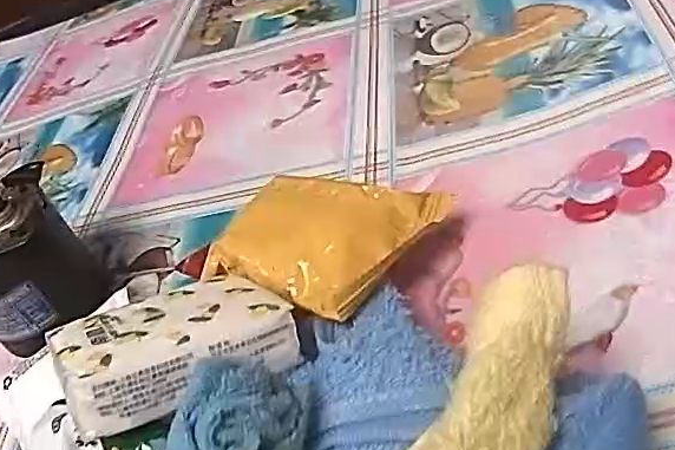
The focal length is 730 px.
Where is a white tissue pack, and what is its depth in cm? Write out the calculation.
Pixel: (174, 364)
Opposite edges: (63, 391), (286, 304)
Size in the image = √((286 − 63)² + (391 − 304)²) = 239 px
Actual size ≈ 7.5 cm
Distance = focal length × actual size ÷ size in the image = 730 × 7.5 ÷ 239 = 22.9 cm
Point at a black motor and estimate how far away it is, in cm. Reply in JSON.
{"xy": [20, 258], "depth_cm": 28.6}
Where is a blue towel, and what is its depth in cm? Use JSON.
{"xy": [339, 435], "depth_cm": 19.1}
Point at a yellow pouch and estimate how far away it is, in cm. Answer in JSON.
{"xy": [327, 234], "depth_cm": 25.2}
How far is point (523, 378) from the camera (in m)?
0.164
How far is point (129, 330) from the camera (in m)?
0.228
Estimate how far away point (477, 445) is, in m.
0.155
